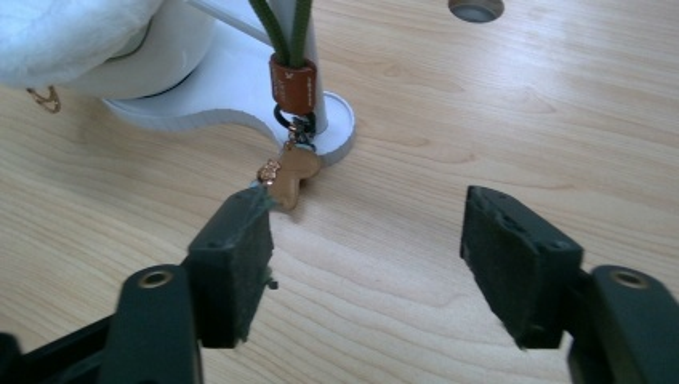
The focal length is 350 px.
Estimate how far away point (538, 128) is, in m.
0.250
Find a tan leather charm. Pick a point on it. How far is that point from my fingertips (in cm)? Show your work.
Where the fingertips would meet: at (366, 212), depth ≈ 11.2 cm
Tan leather charm: at (300, 160), depth ≈ 22.5 cm
Forward = object depth - fingertip depth = 22.5 - 11.2 = 11.3 cm
Right of the fingertips ≈ -3.4 cm
Down from the fingertips ≈ -2.6 cm
Distance = √(forward² + right² + down²) = √(11.3² + (-3.4)² + (-2.6)²) = 12.1 cm
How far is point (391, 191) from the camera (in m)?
0.234
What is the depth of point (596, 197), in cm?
22.4
